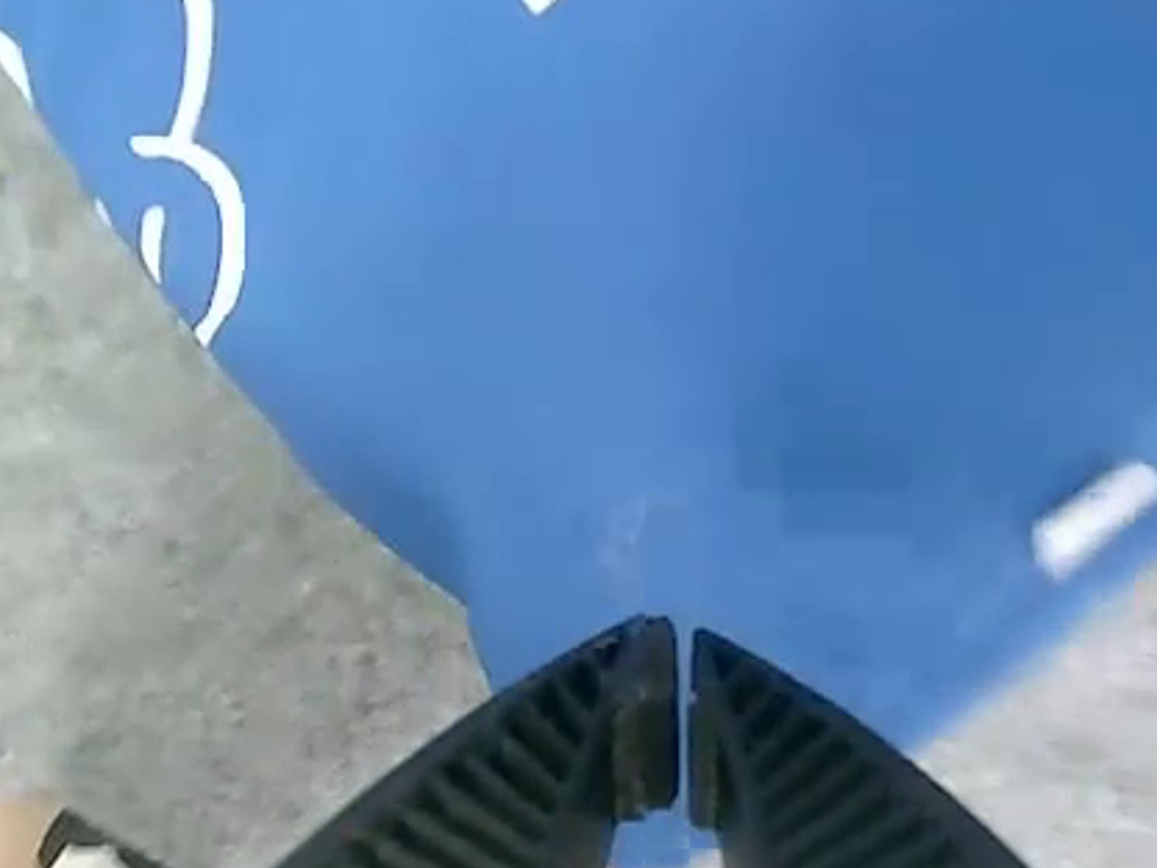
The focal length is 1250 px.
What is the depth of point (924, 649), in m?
0.152
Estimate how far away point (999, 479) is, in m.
0.144
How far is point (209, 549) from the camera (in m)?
0.227
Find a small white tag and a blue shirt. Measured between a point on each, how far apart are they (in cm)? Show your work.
Small white tag: pixel (1102, 510), depth ~ 14.1 cm
Blue shirt: pixel (819, 146), depth ~ 13.6 cm
Offset in the image plane ~ 5.1 cm
Depth offset = 14.1 - 13.6 = 0.5 cm
Distance = sqrt(offset in the image plane**2 + depth offset**2) = sqrt(5.1**2 + 0.5**2) = 5.1 cm
